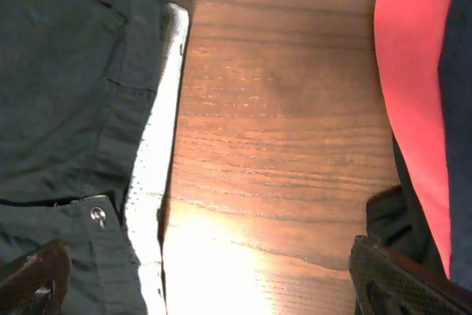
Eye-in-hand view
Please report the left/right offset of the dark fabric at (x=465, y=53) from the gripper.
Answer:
17.2 cm to the right.
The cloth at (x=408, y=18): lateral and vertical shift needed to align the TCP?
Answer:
14.3 cm to the right, then 7.7 cm up.
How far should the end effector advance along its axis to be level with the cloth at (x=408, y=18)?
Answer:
15.3 cm.
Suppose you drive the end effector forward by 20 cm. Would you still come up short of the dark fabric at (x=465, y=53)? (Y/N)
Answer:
N.
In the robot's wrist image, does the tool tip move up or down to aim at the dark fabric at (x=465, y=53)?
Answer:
Up.
